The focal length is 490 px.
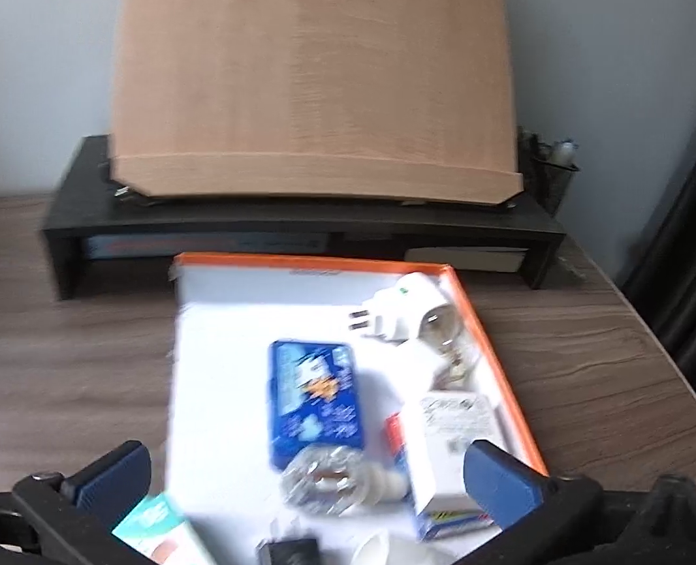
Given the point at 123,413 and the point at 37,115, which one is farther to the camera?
the point at 37,115

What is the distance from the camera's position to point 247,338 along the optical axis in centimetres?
37.4

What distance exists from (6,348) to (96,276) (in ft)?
0.361

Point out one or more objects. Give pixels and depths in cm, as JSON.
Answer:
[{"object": "teal packet", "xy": [164, 535], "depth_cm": 21.2}]

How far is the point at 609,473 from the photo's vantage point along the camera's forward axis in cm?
33.3

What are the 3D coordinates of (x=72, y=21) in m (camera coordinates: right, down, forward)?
(-0.282, -0.289, 0.406)

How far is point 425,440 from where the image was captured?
274 mm

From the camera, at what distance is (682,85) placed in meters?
0.640

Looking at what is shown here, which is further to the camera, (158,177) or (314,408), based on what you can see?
(158,177)

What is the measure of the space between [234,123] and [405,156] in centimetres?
15.7

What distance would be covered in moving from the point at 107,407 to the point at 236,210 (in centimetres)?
18.1

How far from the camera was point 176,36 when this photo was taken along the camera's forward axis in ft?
1.208

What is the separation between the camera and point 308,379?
1.021 feet

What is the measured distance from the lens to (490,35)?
1.506 ft

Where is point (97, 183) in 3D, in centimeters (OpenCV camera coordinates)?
(-21.9, -9.3, 38.7)

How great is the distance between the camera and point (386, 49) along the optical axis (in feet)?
1.398

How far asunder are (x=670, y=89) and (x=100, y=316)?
0.874 metres

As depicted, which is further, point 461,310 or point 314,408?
point 461,310
